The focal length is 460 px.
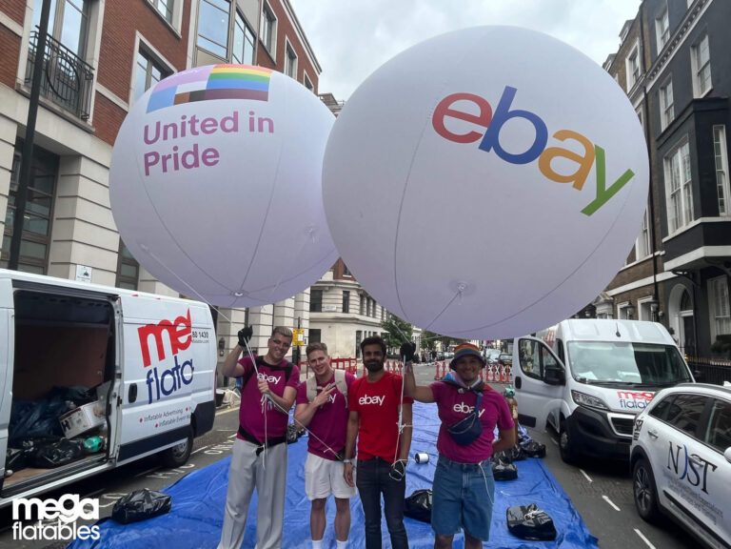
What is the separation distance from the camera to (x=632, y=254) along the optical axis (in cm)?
2062

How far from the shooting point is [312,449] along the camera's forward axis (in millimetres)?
3619

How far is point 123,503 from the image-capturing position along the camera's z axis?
444 cm

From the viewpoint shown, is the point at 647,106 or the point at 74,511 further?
the point at 647,106

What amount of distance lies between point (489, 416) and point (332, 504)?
100 inches

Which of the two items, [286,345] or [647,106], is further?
[647,106]

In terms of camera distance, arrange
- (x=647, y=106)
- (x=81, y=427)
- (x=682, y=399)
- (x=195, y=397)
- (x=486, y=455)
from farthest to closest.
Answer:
(x=647, y=106) → (x=195, y=397) → (x=81, y=427) → (x=682, y=399) → (x=486, y=455)

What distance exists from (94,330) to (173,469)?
9.20 feet

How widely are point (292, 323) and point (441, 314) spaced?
23085mm

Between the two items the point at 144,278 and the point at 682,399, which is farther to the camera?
the point at 144,278

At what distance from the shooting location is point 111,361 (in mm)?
5742

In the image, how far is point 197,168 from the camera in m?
3.10

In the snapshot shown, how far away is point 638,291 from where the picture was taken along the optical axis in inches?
756

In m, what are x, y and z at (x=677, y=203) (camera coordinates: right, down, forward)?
(10.89, -2.48, 15.90)

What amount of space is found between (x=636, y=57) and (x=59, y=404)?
82.0ft

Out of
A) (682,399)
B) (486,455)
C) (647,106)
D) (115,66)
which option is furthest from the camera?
(647,106)

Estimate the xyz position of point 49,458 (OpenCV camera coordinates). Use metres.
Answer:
(-3.48, 2.02, 5.00)

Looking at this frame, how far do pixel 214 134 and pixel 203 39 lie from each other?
15.5m

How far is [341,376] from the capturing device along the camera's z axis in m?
3.69

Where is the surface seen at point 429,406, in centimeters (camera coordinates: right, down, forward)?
(166, 341, 1178)

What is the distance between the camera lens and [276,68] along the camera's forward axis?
22297 mm

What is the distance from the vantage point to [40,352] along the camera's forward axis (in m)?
7.38

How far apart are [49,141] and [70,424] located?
7.42 meters
